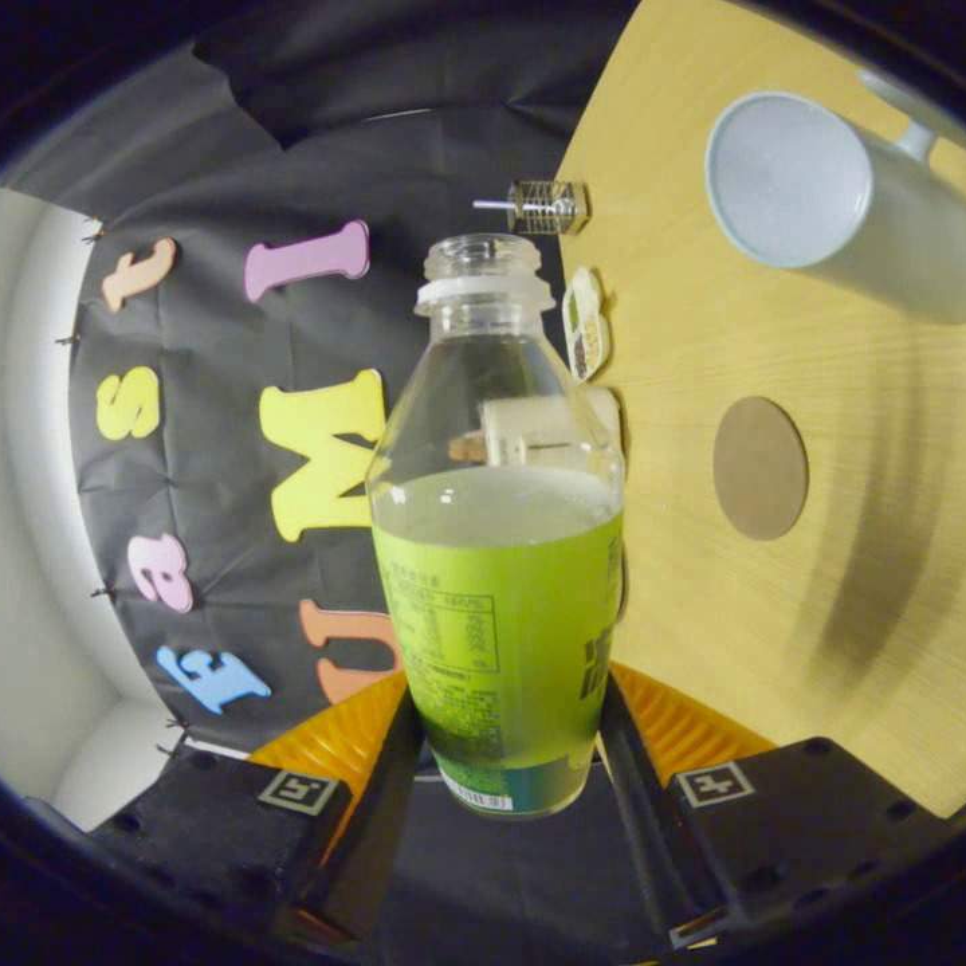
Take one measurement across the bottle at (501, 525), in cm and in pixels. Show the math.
True span ≈ 5.6 cm
Opposite edges: (373, 521), (620, 529)
Apparent span = sqrt((620 - 373)^2 + (529 - 521)^2) = 247 px
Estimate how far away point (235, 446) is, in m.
0.744
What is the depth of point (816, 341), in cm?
19.2
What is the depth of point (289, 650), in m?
0.865
